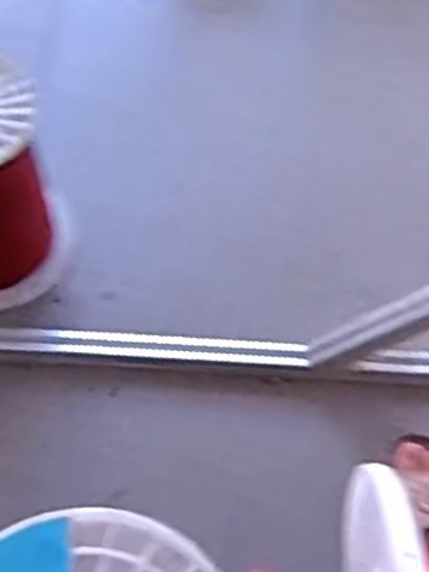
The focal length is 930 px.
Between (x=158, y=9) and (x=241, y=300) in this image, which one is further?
(x=158, y=9)

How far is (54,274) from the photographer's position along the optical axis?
113.2 centimetres

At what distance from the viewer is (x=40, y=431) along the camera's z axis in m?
1.034

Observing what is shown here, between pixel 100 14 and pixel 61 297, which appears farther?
pixel 100 14

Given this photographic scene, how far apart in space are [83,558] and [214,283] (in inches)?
28.20

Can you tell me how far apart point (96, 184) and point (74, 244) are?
7.8cm

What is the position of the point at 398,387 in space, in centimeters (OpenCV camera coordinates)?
(20.8, 11.4, 104.6)

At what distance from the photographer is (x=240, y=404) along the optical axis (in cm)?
103.1

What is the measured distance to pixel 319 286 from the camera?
1.210 meters

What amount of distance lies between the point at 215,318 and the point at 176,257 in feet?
0.307

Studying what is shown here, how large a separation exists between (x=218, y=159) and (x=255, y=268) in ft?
0.500

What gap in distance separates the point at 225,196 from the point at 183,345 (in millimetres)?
229

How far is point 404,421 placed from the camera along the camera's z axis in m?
1.025

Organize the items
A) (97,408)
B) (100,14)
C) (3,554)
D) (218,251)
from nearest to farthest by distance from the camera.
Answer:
(3,554) < (97,408) < (218,251) < (100,14)

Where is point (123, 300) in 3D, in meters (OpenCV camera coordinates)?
(-0.112, 0.017, 1.140)

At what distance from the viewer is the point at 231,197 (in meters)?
1.206

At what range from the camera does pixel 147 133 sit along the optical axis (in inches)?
46.75

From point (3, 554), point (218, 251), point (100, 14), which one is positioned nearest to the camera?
point (3, 554)

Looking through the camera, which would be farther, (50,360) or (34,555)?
(50,360)

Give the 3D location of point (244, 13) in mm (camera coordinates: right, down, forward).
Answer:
(49, -449, 1526)

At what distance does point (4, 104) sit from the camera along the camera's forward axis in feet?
3.289

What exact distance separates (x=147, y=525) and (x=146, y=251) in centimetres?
67.6

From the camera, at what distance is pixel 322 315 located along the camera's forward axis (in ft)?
3.902
